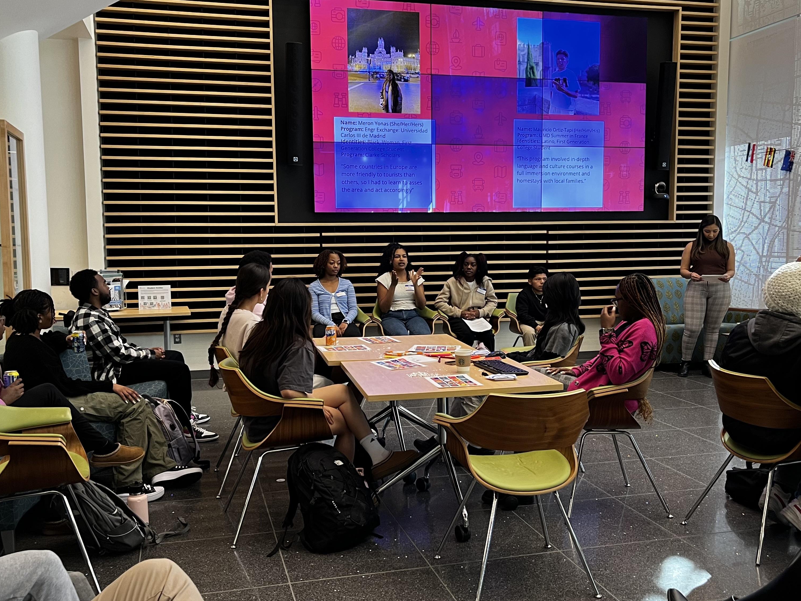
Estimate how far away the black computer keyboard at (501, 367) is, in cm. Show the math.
Edges: (475, 365), (524, 369)
Real size ≈ 27.3 cm
Apparent size = sqrt((524 - 475)^2 + (369 - 365)^2) = 49 px
Focal length ≈ 720 px
Distance = focal length * real size / apparent size = 720 * 27.3 / 49 = 401.1 cm
